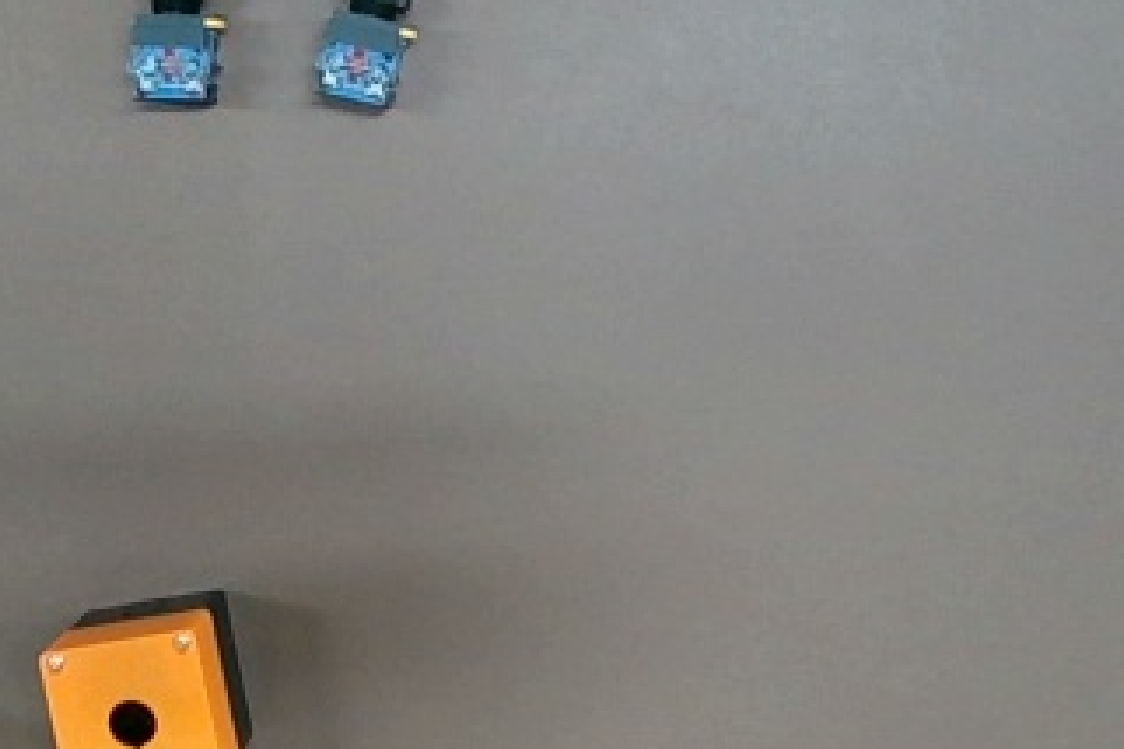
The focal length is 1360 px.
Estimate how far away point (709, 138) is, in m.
0.65
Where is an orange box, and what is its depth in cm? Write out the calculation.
Pixel: (141, 684)
Edge pixels: (51, 721), (244, 686)
Span in the image = sqrt((244 - 51)^2 + (721 - 686)^2) = 196 px
True span: about 8.7 cm
Depth = focal length * true span / span in the image = 1360 * 8.7 / 196 = 60.4 cm
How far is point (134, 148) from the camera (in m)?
0.65
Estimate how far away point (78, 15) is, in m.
0.64
